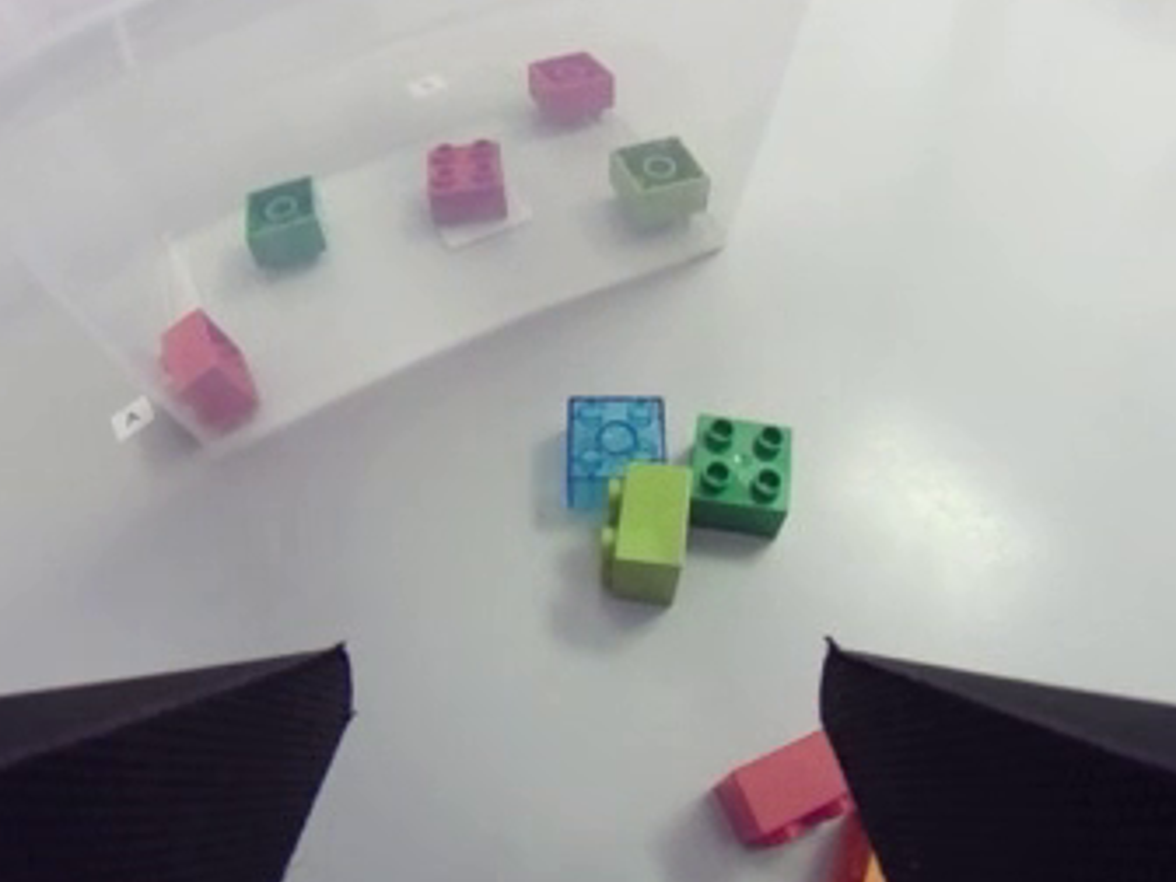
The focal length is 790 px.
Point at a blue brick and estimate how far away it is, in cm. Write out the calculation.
Location: (610, 418)
Edge pixels: (568, 453), (663, 453)
Span in the image = 663 - 568 = 95 px
True span ≈ 3.0 cm
Distance from the camera = focal length · true span / span in the image = 790 · 3.0 / 95 = 24.9 cm
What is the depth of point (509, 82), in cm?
19.4
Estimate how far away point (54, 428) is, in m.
0.281
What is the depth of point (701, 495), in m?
0.242
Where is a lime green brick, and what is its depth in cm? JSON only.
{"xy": [659, 176], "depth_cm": 26.0}
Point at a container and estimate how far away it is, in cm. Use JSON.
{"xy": [201, 47], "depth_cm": 13.2}
